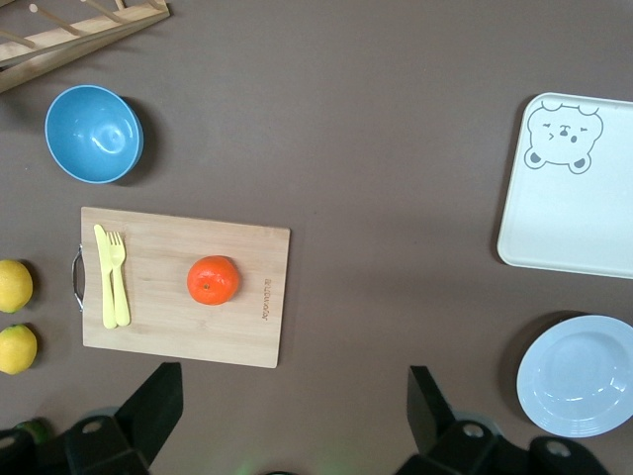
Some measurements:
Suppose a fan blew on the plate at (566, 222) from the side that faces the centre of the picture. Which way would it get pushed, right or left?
Right.
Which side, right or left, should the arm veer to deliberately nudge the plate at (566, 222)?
Right.
